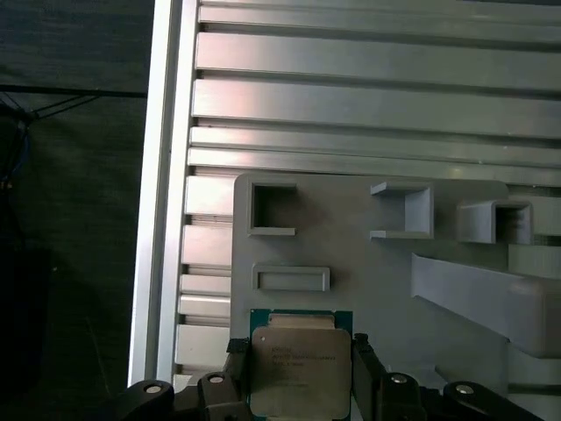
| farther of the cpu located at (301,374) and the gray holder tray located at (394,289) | The gray holder tray. |
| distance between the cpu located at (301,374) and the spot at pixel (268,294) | 125 millimeters. |
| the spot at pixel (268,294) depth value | 270 millimeters. |
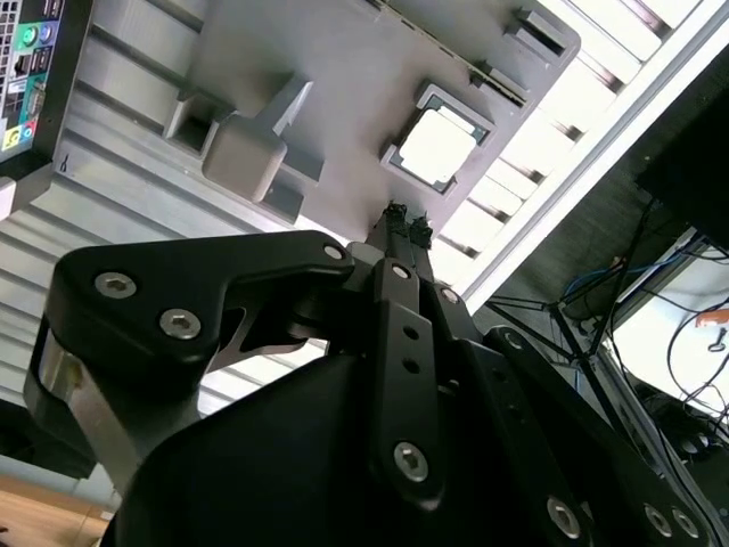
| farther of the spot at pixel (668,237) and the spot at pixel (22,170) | The spot at pixel (668,237). |
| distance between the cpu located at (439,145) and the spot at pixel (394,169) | 35 millimeters. |
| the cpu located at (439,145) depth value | 314 millimeters. |
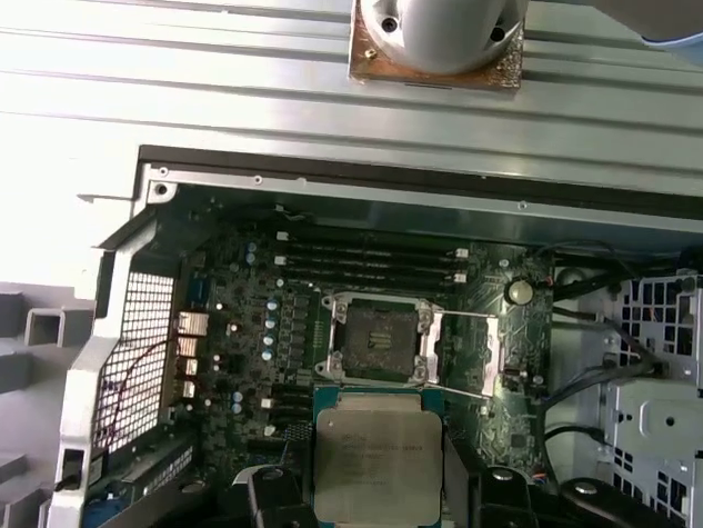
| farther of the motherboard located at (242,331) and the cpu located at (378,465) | The motherboard. |
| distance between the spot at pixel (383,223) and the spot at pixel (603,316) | 214 millimeters. |
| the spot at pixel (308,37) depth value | 416 millimeters. |
